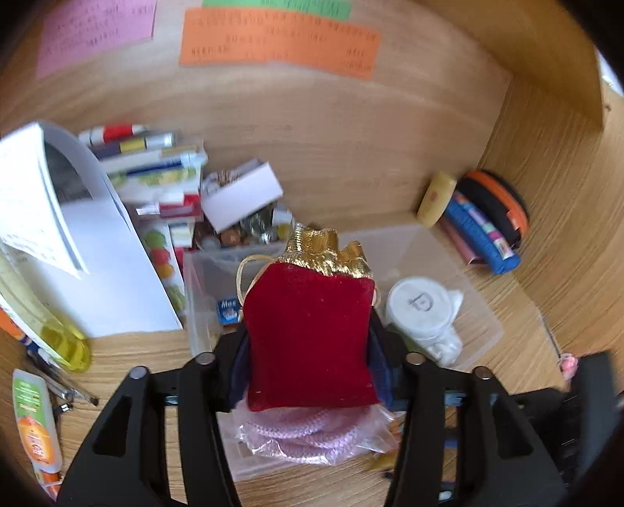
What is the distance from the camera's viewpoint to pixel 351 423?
95 millimetres

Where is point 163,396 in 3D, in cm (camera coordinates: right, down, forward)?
(-5.3, 5.1, 6.1)

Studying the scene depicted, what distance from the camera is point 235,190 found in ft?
0.639

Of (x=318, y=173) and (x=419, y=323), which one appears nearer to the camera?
(x=419, y=323)

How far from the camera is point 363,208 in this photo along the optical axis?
37.0 cm

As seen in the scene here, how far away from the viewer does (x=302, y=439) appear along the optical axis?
3.53 inches

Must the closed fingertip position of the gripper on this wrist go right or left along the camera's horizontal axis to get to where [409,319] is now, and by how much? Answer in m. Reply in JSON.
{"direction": "right", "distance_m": 0.082}

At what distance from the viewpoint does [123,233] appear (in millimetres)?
111

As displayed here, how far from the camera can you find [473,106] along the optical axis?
0.285m

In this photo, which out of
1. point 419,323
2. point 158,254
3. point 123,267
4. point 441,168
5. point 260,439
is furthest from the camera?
point 441,168

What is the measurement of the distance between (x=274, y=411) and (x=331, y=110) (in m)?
0.281

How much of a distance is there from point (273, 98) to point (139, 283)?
0.700 ft

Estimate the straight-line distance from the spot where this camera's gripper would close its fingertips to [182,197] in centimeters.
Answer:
10.8

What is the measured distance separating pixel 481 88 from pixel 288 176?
0.370 metres

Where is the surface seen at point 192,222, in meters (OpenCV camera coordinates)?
(-0.092, -0.024, 0.167)

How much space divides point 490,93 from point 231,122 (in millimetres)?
435

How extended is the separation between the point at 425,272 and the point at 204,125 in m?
0.295

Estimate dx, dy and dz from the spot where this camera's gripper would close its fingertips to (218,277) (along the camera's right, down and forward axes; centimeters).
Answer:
(-8.7, -1.2, 7.8)

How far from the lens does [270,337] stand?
94mm

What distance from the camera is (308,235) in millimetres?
114

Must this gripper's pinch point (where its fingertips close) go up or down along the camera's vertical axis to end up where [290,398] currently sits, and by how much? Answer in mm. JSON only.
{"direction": "down", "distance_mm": 27}

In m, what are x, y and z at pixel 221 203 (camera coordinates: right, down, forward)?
(-0.080, -0.043, 0.195)

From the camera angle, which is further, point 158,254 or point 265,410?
point 158,254

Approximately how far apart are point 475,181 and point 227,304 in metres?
0.444

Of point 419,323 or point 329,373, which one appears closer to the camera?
point 329,373

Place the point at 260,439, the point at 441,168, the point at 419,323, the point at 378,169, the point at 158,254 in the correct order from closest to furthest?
the point at 260,439 < the point at 158,254 < the point at 419,323 < the point at 378,169 < the point at 441,168

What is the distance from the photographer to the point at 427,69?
0.730 ft
